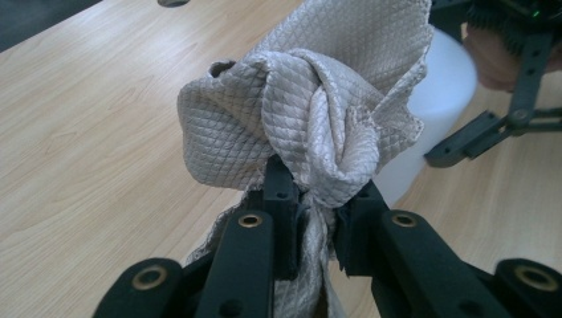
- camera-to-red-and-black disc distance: Not in the image.
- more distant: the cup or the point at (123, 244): The point at (123, 244).
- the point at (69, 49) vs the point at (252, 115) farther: The point at (69, 49).
